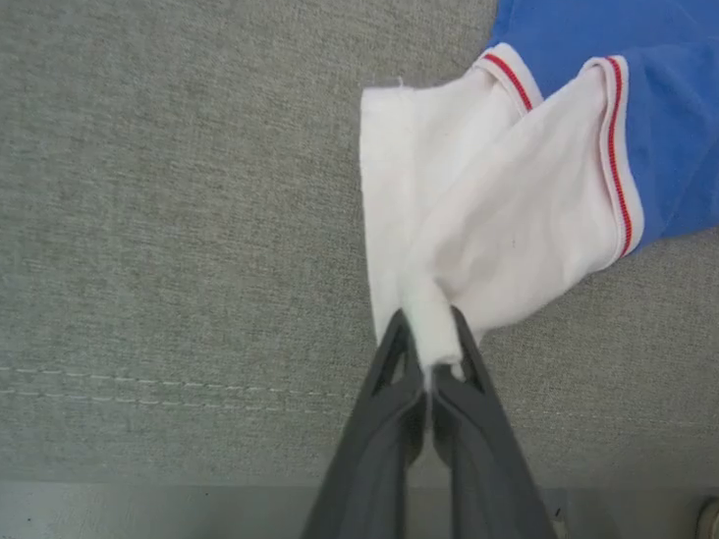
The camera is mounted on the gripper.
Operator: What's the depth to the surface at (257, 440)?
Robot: 6.7 in
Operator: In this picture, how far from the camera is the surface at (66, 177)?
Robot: 6.2 in
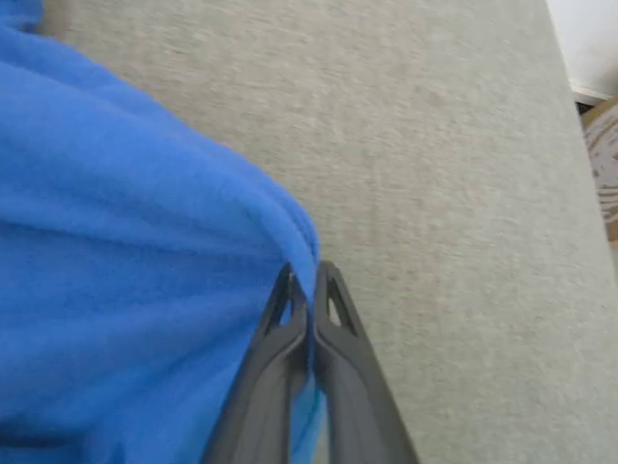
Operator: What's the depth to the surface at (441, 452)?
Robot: 6.2 in
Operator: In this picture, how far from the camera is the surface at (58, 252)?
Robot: 4.8 in
